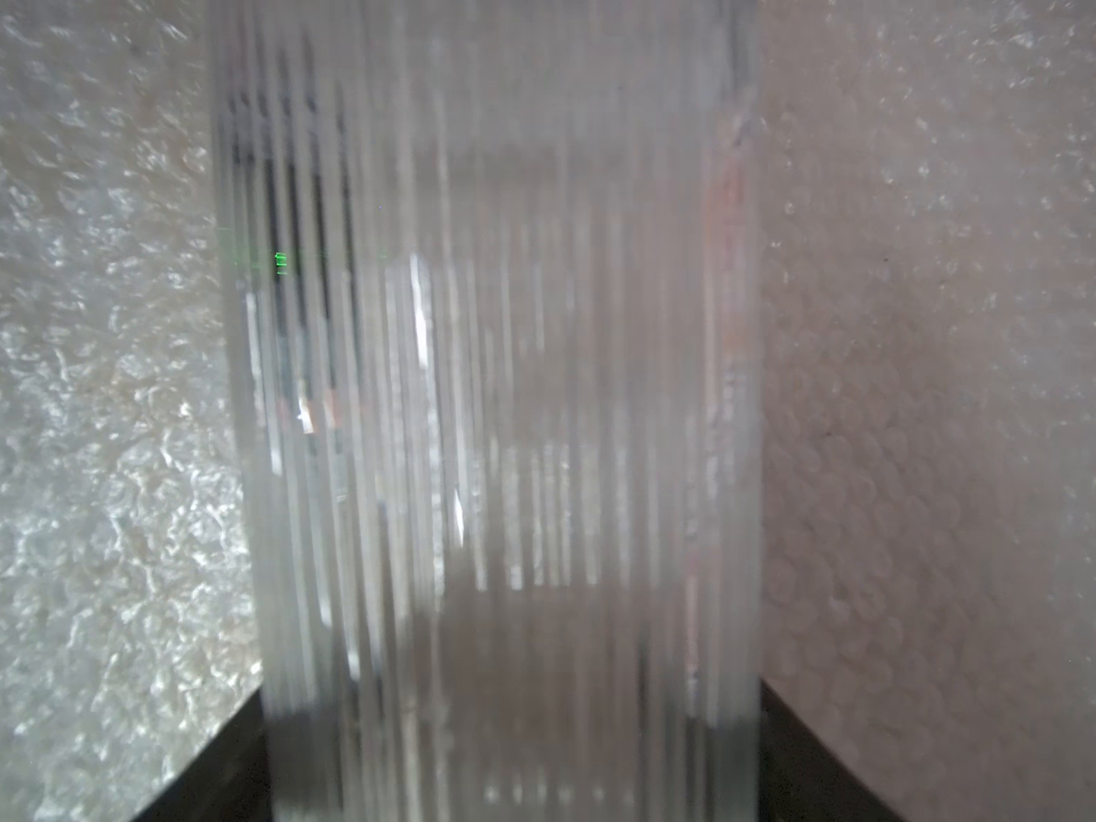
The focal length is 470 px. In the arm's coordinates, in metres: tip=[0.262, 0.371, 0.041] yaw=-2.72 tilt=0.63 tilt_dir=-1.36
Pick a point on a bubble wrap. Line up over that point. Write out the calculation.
Bubble wrap: at (44, 634)
Spot straight below the gripper: (487, 643)
Error right in the image ~ -0.101 m
Error up in the image ~ 0.006 m
Image right, in the arm's axes = (cos(yaw), sin(yaw)) = (cos(-2.72), sin(-2.72)) = (-0.912, -0.409)
Image up, in the arm's axes = (-sin(yaw), cos(yaw)) = (0.409, -0.912)
Move = error right * image right + error up * image up = -0.101 * (-0.912, -0.409) + 0.006 * (0.409, -0.912) = (0.095, 0.036) m
Goal = tip + move = (0.262, 0.371) + (0.095, 0.036) = (0.357, 0.407) m
Length of the move = sqrt(0.095**2 + 0.036**2) = 0.102 m
Lined up before the move (within 0.02 m)? 0.102 >= 0.02, so no
